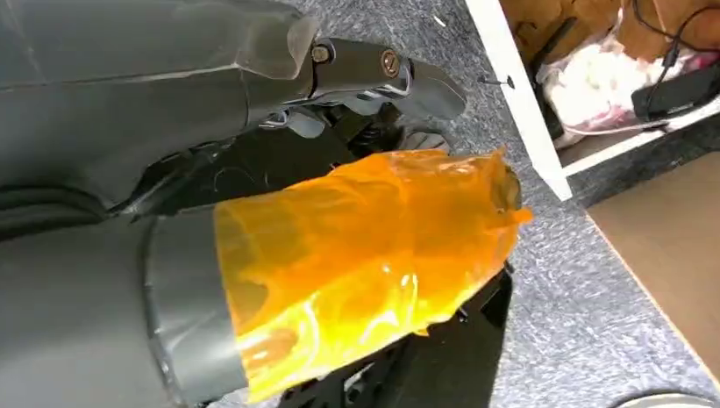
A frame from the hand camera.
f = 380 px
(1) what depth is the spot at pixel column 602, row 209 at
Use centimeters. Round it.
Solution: That's 61 cm.
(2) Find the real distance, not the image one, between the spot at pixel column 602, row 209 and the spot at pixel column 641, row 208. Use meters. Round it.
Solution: Approximately 0.05 m.
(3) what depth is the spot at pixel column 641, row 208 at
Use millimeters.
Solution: Maybe 561 mm.
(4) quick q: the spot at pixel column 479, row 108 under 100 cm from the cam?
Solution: yes
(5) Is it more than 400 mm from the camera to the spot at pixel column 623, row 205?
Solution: yes
